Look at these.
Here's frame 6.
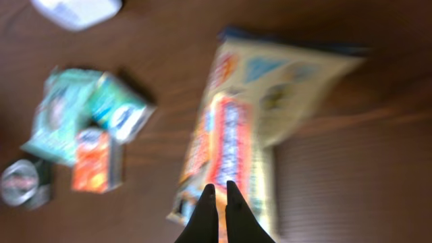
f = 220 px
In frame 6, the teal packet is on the left.
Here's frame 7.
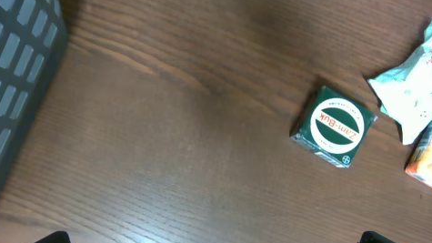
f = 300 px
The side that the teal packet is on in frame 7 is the right.
